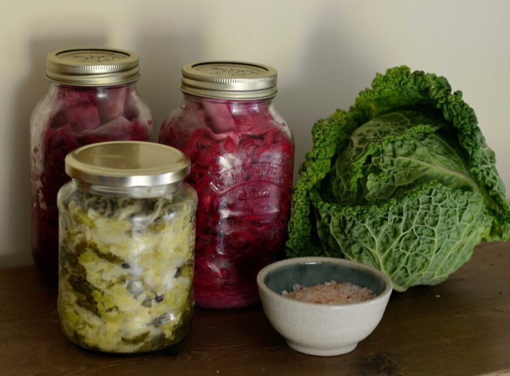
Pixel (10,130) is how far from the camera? The picture puts pixel (10,130) at a depth of 87.5 cm.
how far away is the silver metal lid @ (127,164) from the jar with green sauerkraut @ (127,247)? The distance separating the jar with green sauerkraut @ (127,247) and the silver metal lid @ (127,164) is roughly 5.5 cm.
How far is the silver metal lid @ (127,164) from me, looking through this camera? From where the picture was taken, the silver metal lid @ (127,164) is about 72.6 cm away.
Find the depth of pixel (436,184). Pixel (436,184) appears at a camera distance of 80.9 cm.
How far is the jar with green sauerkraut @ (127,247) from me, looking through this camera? Relative to the camera, the jar with green sauerkraut @ (127,247) sits at a depth of 72.0 cm.
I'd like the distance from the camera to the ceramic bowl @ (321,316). In camera coordinates, the ceramic bowl @ (321,316) has a depth of 74.4 cm.
